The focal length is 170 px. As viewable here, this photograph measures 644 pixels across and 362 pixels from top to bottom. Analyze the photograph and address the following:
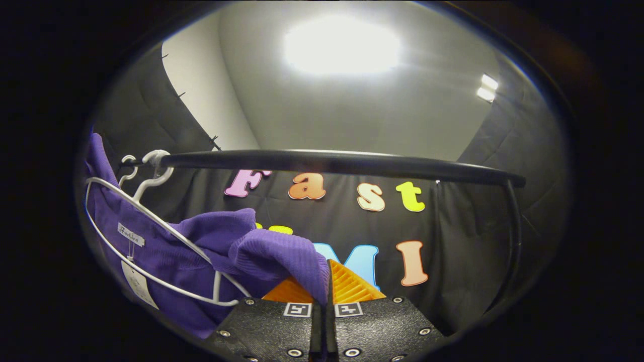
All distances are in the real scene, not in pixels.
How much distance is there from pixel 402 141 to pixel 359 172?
8.093 feet

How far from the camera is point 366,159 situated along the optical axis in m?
0.095

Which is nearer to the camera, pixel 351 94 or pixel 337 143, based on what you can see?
pixel 351 94

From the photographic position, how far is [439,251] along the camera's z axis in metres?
0.603

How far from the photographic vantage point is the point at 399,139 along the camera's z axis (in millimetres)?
2118

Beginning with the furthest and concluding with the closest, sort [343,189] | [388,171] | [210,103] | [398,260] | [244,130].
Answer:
1. [244,130]
2. [210,103]
3. [343,189]
4. [398,260]
5. [388,171]

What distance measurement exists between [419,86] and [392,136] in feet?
3.233

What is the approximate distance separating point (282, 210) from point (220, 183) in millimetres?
549

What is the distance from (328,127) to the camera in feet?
7.273

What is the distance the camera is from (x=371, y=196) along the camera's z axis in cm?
93.7

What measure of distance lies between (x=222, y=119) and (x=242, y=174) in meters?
1.374

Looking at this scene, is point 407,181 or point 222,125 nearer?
point 407,181

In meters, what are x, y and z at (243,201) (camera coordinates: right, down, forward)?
(-0.490, 0.118, 0.899)

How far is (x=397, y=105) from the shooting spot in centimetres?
161.5

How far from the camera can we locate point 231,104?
1.777 m

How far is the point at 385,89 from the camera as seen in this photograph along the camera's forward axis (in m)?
1.448

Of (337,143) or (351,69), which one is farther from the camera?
(337,143)

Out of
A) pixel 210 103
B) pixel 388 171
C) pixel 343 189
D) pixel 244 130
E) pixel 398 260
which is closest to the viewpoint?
pixel 388 171

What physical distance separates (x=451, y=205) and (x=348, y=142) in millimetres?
1954

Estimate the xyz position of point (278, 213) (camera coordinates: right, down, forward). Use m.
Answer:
(-0.245, 0.178, 0.850)

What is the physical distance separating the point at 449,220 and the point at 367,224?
1.589ft

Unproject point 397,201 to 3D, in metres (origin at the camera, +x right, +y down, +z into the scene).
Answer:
(0.452, 0.113, 0.900)

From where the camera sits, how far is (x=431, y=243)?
25.92 inches
